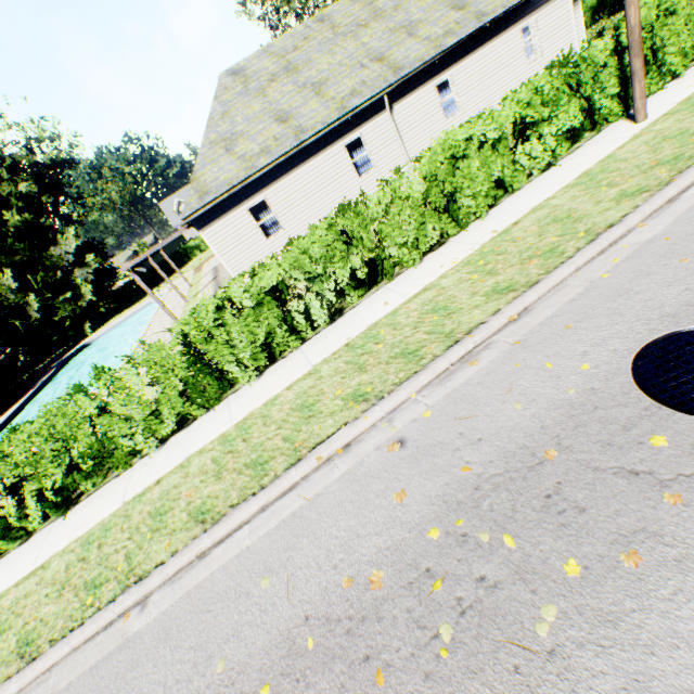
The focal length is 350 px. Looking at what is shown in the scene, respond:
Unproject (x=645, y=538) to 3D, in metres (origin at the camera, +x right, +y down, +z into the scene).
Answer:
(2.03, 1.30, 2.35)

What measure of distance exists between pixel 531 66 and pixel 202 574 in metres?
23.0

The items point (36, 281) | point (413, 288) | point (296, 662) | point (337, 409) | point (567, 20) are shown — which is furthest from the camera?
point (36, 281)

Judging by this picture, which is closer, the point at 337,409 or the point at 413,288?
the point at 337,409

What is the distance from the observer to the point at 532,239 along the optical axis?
5.91m

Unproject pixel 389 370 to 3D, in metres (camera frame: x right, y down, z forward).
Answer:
(0.63, 0.34, 5.08)

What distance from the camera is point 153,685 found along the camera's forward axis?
331 centimetres

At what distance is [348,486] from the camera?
3.98 m

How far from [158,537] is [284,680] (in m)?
2.90

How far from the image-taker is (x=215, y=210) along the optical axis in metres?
14.1

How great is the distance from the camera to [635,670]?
6.39 feet

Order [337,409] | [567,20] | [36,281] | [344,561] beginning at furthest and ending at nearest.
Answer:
1. [36,281]
2. [567,20]
3. [337,409]
4. [344,561]

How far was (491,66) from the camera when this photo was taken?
16.0 meters

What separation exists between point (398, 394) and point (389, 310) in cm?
235

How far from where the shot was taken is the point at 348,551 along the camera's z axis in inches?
132

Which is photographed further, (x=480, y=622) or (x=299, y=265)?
(x=299, y=265)

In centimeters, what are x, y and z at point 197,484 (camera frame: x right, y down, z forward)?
(-228, 209, 530)

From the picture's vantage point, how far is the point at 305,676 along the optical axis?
2736 mm

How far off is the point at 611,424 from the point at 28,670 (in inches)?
272

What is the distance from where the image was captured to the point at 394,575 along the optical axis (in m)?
2.98

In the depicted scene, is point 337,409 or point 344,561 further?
point 337,409

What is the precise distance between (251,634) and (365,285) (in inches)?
265

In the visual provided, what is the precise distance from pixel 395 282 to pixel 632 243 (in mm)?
3908
